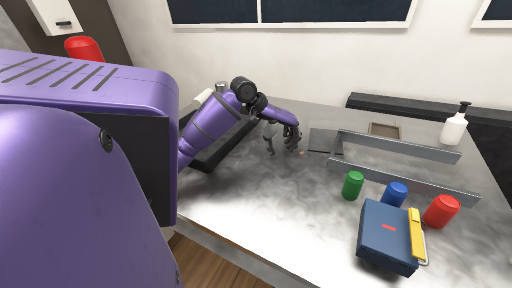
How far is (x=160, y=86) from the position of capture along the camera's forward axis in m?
0.227

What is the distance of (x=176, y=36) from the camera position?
1.839 meters

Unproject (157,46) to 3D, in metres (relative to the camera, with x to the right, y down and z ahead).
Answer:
(-1.004, -0.994, 2.020)

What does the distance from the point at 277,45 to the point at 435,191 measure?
126.9 centimetres

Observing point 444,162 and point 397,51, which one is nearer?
point 444,162

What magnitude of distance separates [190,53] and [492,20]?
1.983m

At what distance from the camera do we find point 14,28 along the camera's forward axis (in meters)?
1.458

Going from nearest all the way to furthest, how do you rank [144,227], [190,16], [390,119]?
[144,227], [390,119], [190,16]

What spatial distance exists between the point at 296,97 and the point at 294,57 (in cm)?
30.6

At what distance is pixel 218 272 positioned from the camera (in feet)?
4.297

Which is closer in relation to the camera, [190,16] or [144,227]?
[144,227]

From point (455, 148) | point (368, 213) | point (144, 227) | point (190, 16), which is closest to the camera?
point (144, 227)

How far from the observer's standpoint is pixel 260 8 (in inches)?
53.45

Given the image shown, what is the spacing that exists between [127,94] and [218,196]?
61.2cm

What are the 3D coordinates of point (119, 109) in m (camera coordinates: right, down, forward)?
(-0.117, -0.030, 0.170)

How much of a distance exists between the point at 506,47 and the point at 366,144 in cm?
85.2

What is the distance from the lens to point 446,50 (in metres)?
1.057

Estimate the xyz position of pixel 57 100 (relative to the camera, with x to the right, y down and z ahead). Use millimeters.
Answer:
(-155, -34, 155)

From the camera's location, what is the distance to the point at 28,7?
156.8 cm

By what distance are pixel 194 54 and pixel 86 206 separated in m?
2.029

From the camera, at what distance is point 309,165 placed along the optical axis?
2.809 ft

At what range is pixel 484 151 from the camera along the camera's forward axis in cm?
110.5
